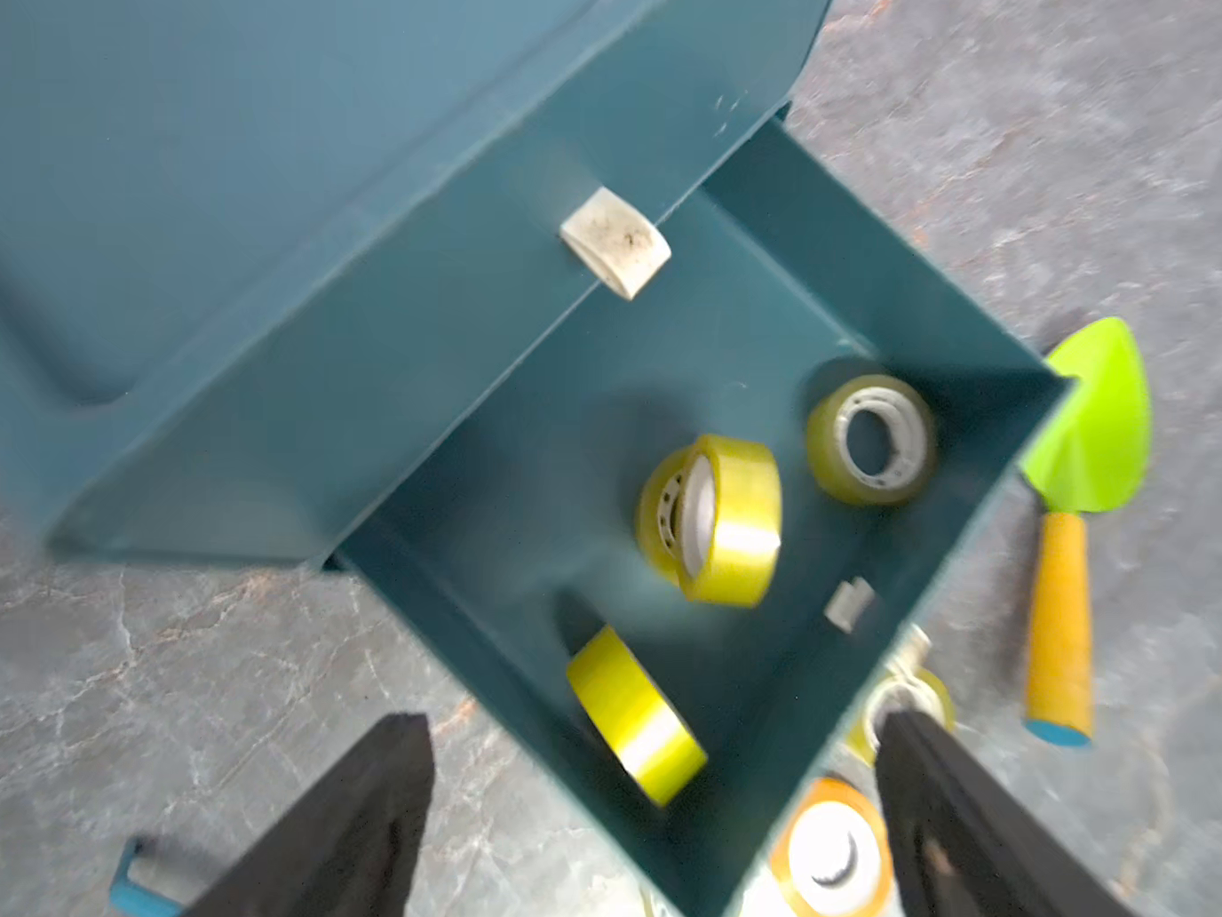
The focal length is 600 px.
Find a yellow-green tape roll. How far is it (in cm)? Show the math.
Pixel: (628, 707)
Edges: (604, 739), (662, 695)
Size in pixels = sqrt((662 - 604)^2 + (739 - 695)^2) = 73 px
Real size ≈ 1.8 cm
Distance from the camera = focal length * real size / size in pixels = 600 * 1.8 / 73 = 14.8 cm
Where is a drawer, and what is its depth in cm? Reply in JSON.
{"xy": [793, 296], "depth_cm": 24.7}
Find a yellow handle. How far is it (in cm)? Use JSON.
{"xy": [1059, 637], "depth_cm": 27.1}
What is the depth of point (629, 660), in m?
0.16
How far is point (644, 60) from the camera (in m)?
0.10
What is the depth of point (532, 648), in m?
0.21
